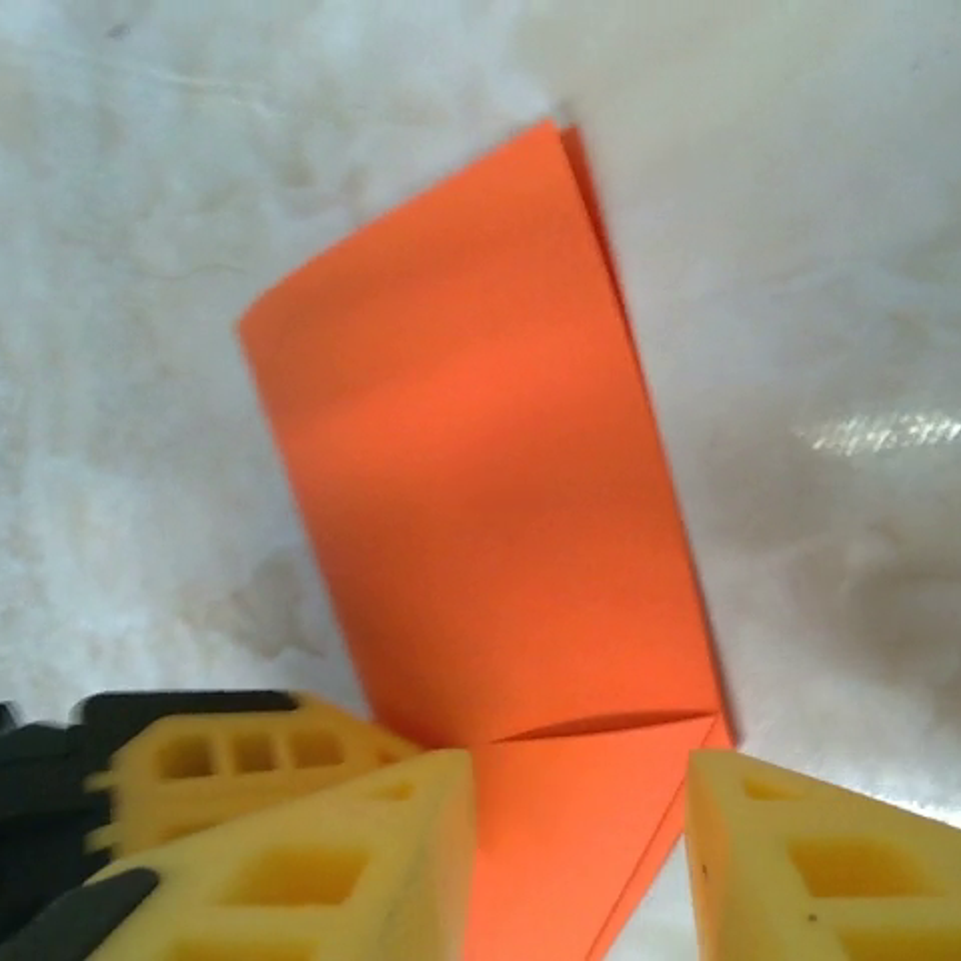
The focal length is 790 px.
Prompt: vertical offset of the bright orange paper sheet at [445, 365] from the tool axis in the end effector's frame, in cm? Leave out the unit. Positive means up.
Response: 2.9

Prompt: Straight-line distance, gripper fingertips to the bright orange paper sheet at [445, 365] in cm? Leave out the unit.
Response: 8.3

